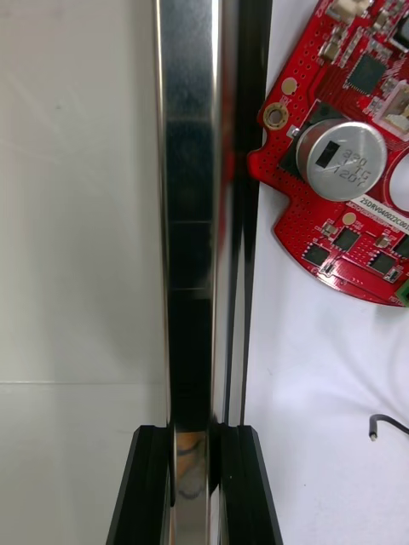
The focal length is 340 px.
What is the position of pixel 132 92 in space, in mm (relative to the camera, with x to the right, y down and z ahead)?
(-17, -47, 86)

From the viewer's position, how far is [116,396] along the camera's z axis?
0.397 feet

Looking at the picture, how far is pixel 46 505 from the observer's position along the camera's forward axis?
143 mm

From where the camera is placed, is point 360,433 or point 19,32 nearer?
point 19,32

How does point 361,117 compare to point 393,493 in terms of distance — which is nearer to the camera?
point 361,117

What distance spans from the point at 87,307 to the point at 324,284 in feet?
0.25

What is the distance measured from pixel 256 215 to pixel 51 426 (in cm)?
10.8

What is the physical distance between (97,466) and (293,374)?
8.7cm

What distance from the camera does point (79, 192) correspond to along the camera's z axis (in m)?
0.10

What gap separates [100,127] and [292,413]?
11.2 centimetres

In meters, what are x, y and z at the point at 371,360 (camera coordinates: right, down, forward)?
(0.058, 0.030, 0.112)

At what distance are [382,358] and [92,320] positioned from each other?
9.7cm

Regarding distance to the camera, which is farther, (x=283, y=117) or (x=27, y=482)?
(x=27, y=482)

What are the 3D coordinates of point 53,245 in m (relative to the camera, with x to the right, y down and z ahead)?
(-0.043, -0.008, 0.101)

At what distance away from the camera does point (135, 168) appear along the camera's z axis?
9.3 cm

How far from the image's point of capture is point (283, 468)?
13.0 cm

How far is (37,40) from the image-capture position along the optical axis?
0.271ft

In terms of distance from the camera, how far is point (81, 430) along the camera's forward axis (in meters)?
0.13

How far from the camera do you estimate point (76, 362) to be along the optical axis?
0.381ft

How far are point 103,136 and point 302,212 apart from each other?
0.06m

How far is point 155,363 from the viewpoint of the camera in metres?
0.12
